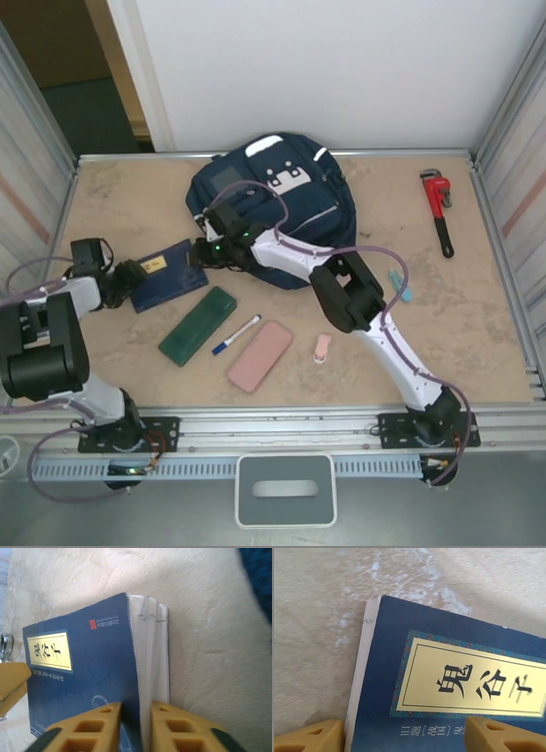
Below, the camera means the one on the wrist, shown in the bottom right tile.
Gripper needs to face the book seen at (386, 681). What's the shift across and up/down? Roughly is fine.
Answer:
0.01 m left; 0.02 m up
